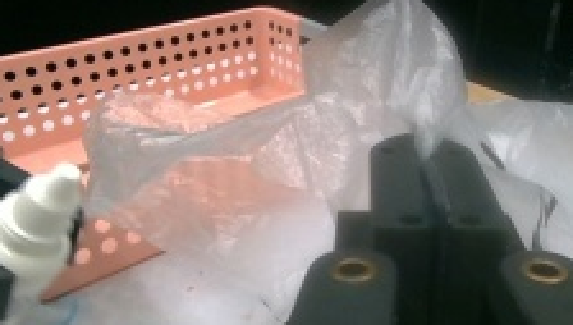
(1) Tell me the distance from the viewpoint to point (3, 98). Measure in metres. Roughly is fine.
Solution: 0.47 metres or so.
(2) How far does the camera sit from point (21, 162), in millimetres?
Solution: About 481 millimetres.
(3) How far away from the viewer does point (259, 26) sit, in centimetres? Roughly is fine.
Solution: That's 56 centimetres.
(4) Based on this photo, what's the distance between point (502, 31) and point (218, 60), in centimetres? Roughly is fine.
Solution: approx 122 centimetres
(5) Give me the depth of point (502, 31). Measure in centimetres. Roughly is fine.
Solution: Looks like 153 centimetres.
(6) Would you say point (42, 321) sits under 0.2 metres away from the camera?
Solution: No
